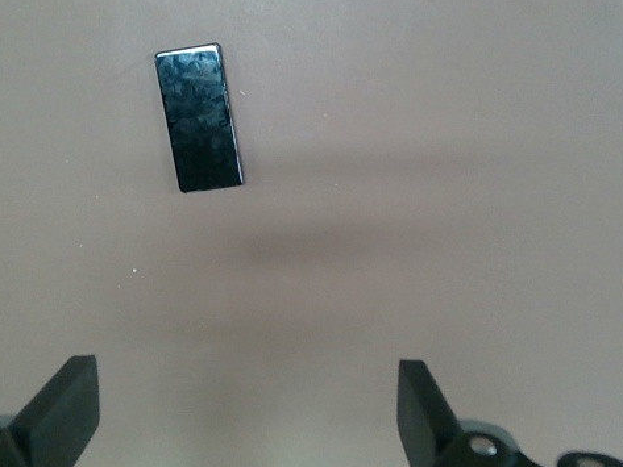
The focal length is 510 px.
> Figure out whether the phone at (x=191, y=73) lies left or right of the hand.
left
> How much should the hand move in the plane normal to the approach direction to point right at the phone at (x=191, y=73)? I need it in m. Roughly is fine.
left 0.09, up 0.14
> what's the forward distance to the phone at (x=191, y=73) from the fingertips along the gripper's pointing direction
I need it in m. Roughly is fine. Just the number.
0.41
